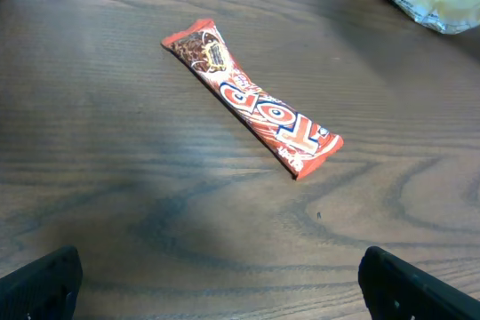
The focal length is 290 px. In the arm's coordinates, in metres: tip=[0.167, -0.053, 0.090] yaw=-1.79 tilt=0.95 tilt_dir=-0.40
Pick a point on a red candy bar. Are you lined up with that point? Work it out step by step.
Red candy bar: pixel (301, 142)
Spot straight below the gripper: (177, 284)
Offset right in the image ≈ 0.089 m
Offset up in the image ≈ 0.105 m
Image right, in the arm's axes = (cos(yaw), sin(yaw)) = (cos(-1.79), sin(-1.79)) = (-0.217, -0.976)
Image up, in the arm's axes = (-sin(yaw), cos(yaw)) = (0.976, -0.217)
Move = offset right · image right + offset up · image up = 0.089 · (-0.217, -0.976) + 0.105 · (0.976, -0.217) = (0.083, -0.110) m
Goal = tip + move = (0.167, -0.053) + (0.083, -0.110) = (0.250, -0.163) m
Length of the move = √(0.083² + (-0.110)²) = 0.138 m
Lined up (within 0.02 m)? 0.138 ≥ 0.02, so no
